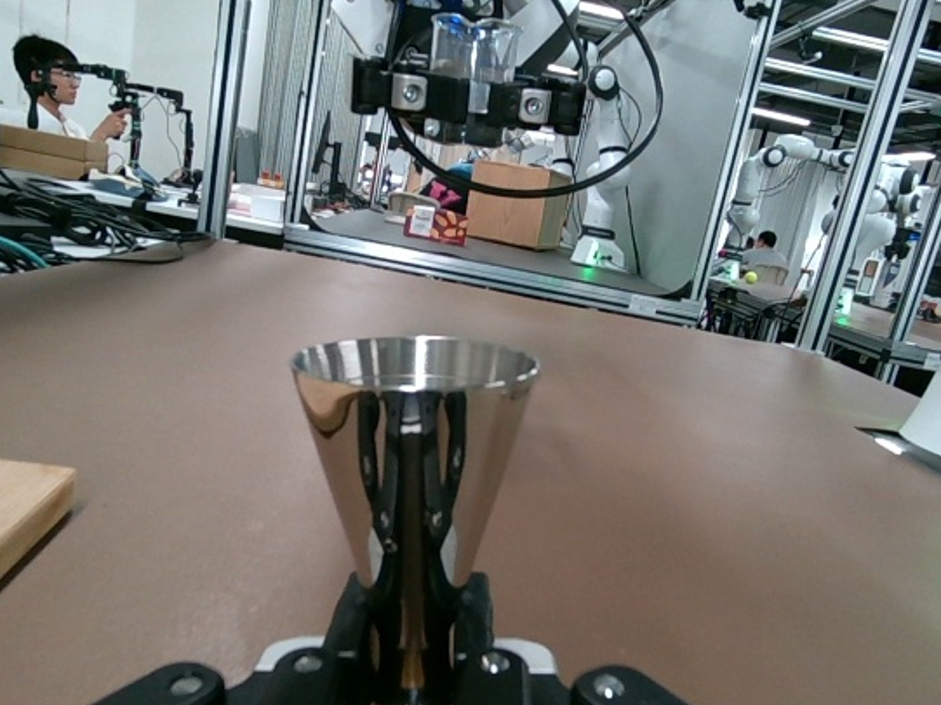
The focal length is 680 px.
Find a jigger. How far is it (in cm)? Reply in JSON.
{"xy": [413, 418], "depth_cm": 10.8}
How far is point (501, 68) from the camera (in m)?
0.387
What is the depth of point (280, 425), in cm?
44.1
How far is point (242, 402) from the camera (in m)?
0.467
